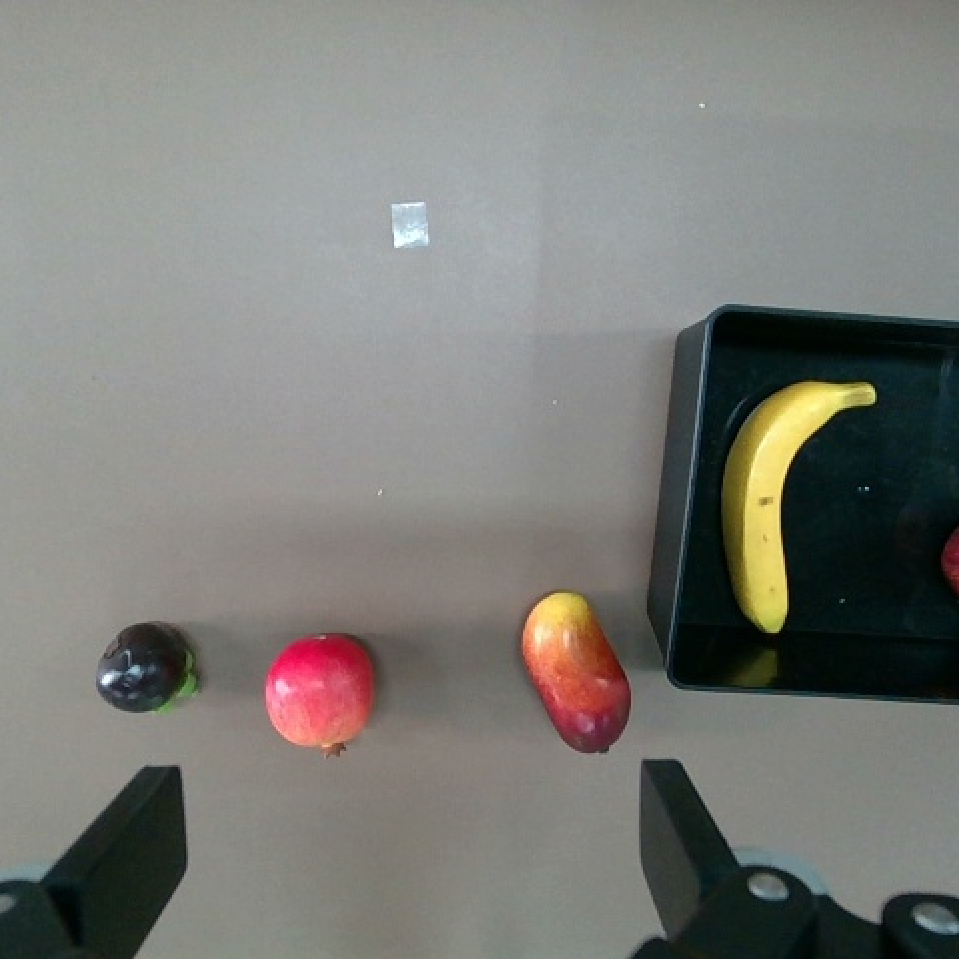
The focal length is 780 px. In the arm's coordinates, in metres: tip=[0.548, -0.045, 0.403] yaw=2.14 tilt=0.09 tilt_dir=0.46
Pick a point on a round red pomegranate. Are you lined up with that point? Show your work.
Round red pomegranate: pixel (320, 688)
Spot straight below the gripper: (457, 473)
Error right in the image ≈ -0.095 m
Error up in the image ≈ -0.137 m
Image right, in the arm's axes = (cos(yaw), sin(yaw)) = (cos(2.14), sin(2.14)) = (-0.539, 0.842)
Image up, in the arm's axes = (-sin(yaw), cos(yaw)) = (-0.842, -0.539)
Move = error right * image right + error up * image up = -0.095 * (-0.539, 0.842) + (-0.137) * (-0.842, -0.539) = (0.167, -0.006) m
Goal = tip + move = (0.548, -0.045) + (0.167, -0.006) = (0.715, -0.051) m
Length of the move = sqrt(0.167^2 + (-0.006)^2) = 0.167 m
Lined up (within 0.02 m)? 0.167 >= 0.02, so no
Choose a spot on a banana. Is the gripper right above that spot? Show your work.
Banana: pixel (794, 410)
Spot straight below the gripper: (457, 473)
Error right in the image ≈ 0.231 m
Error up in the image ≈ 0.044 m
Image right, in the arm's axes = (cos(yaw), sin(yaw)) = (cos(2.14), sin(2.14)) = (-0.539, 0.842)
Image up, in the arm's axes = (-sin(yaw), cos(yaw)) = (-0.842, -0.539)
Move = error right * image right + error up * image up = 0.231 * (-0.539, 0.842) + 0.044 * (-0.842, -0.539) = (-0.162, 0.171) m
Goal = tip + move = (0.548, -0.045) + (-0.162, 0.171) = (0.386, 0.126) m
Length of the move = sqrt((-0.162)^2 + 0.171^2) = 0.236 m
Lined up (within 0.02 m)? 0.236 >= 0.02, so no
